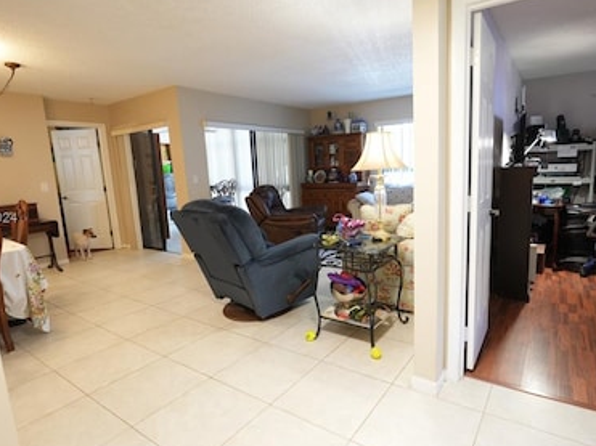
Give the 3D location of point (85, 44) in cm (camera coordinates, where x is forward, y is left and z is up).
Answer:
(301, 169, 146)

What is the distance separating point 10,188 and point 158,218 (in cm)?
181

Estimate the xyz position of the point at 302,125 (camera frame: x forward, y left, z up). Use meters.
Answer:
(6.77, -0.15, 1.88)

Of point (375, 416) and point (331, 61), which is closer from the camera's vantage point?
point (375, 416)

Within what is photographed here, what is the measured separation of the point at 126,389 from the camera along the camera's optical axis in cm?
220

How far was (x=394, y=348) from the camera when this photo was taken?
2375mm

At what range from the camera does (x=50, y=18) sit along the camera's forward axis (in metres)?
2.51

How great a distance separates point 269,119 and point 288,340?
424cm

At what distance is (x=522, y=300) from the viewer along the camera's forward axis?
9.67ft

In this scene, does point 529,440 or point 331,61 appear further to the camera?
point 331,61

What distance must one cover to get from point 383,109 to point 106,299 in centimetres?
498

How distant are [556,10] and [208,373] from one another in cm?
351

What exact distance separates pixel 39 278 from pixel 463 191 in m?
3.17

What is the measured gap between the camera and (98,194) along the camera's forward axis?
5.81 meters

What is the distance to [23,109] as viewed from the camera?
189 inches

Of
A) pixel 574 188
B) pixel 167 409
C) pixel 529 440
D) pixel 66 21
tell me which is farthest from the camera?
pixel 574 188

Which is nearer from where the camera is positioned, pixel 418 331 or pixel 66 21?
pixel 418 331

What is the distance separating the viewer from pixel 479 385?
1.94m

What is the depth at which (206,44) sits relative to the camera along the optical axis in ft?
10.1

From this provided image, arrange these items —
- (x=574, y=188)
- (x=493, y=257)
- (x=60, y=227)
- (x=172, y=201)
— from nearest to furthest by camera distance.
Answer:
(x=493, y=257)
(x=574, y=188)
(x=60, y=227)
(x=172, y=201)

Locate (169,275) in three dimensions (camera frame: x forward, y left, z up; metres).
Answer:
(4.45, 1.52, -0.63)

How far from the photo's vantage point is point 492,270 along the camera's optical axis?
309cm

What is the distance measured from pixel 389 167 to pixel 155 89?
363cm
